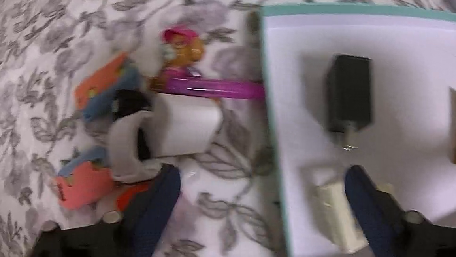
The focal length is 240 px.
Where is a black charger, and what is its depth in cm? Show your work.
Location: (349, 93)
Endpoints: (347, 55), (350, 150)
Size in pixels = sqrt((350 - 347)**2 + (150 - 55)**2) = 95 px
Real size ~ 6.9 cm
Distance = focal length * real size / size in pixels = 240 * 6.9 / 95 = 17.4 cm
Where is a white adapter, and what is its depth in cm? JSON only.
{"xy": [186, 124], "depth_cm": 15.1}
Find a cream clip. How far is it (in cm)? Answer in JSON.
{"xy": [335, 212], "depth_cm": 14.2}
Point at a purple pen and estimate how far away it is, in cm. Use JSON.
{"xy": [218, 87], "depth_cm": 18.1}
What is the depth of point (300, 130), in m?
0.192
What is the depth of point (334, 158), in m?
0.184
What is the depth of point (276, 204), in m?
0.174
